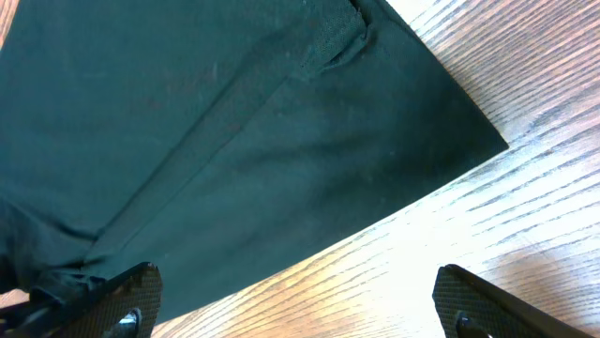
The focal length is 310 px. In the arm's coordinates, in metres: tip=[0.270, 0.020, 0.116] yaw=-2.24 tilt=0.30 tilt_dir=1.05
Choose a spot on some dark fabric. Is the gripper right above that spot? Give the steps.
Dark fabric: at (226, 127)
Going straight down, the gripper lands at: (353, 140)
Offset right in the picture ≈ -0.095 m
Offset up in the picture ≈ -0.002 m
Picture right, in the arm's axes = (cos(yaw), sin(yaw)) = (cos(-2.24), sin(-2.24)) = (-0.620, -0.784)
Picture up, in the arm's axes = (-sin(yaw), cos(yaw)) = (0.784, -0.620)
Move = offset right · picture right + offset up · picture up = -0.095 · (-0.620, -0.784) + (-0.002) · (0.784, -0.620) = (0.057, 0.076) m
New position = tip + move = (0.270, 0.020) + (0.057, 0.076) = (0.327, 0.096) m
Distance to move = √(0.057² + 0.076²) = 0.095 m
Lined up (within 0.02 m)? 0.095 ≥ 0.02, so no
